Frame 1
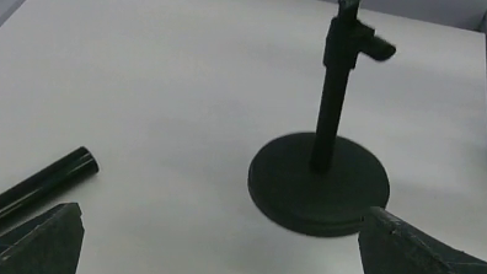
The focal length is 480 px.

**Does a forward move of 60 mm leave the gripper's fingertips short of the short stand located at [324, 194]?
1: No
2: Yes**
2

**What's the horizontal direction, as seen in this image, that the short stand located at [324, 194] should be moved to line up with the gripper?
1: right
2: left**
2

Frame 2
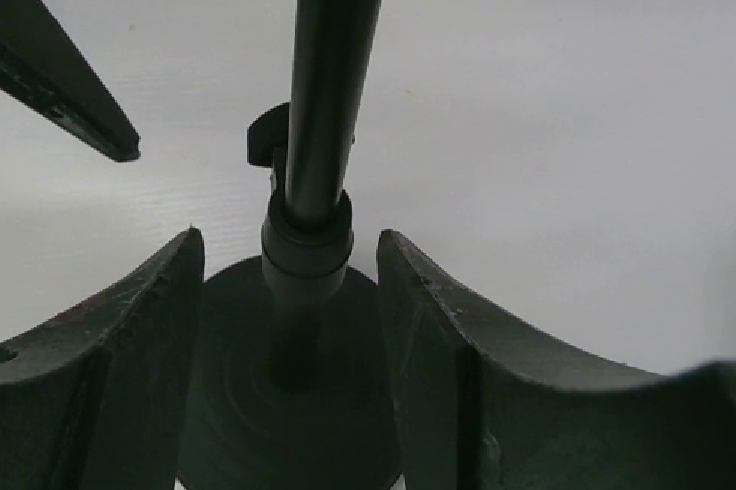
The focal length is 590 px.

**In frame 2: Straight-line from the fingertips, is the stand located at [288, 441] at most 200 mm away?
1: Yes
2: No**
1

